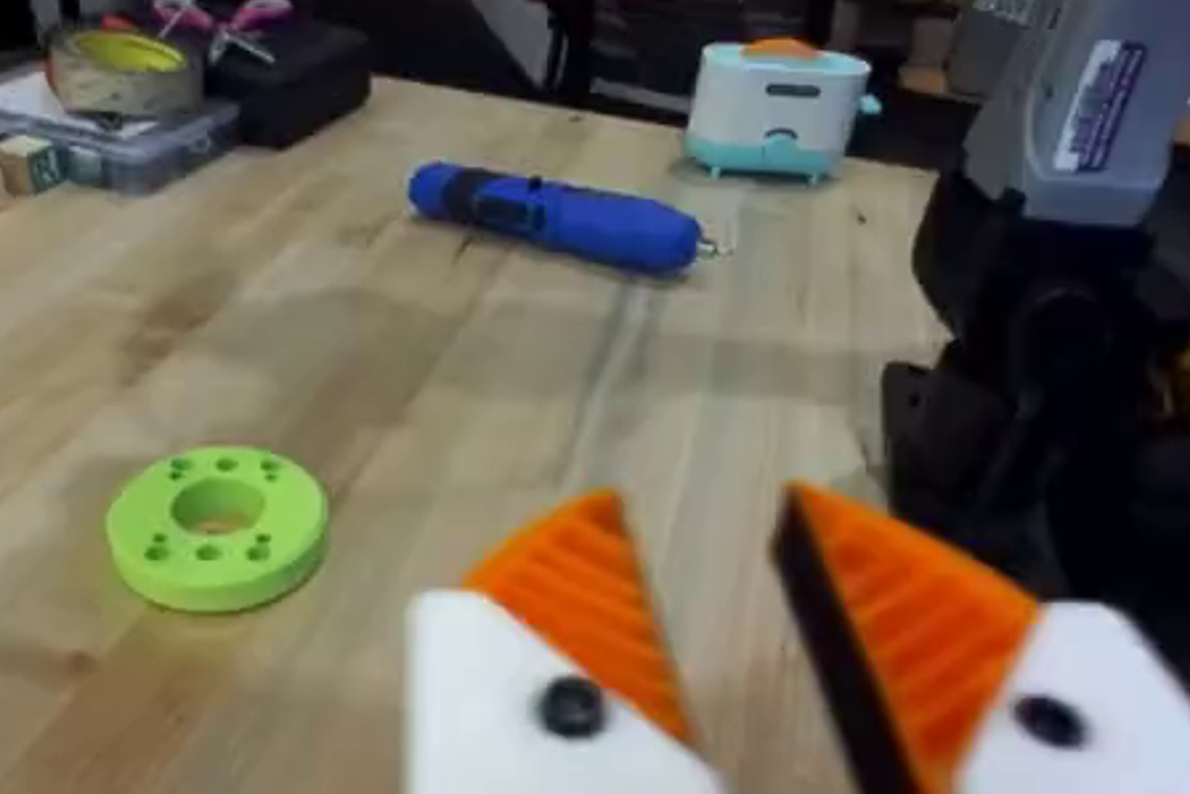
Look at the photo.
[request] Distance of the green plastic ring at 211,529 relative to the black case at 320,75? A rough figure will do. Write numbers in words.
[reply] fifty-three centimetres
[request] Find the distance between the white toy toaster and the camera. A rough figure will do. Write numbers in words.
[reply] seventy-seven centimetres
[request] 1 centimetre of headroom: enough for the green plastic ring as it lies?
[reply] no
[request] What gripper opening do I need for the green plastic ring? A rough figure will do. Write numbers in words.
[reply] nine centimetres
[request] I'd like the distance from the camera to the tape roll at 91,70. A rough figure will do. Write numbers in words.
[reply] sixty-eight centimetres
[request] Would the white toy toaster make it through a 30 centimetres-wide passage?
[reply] yes
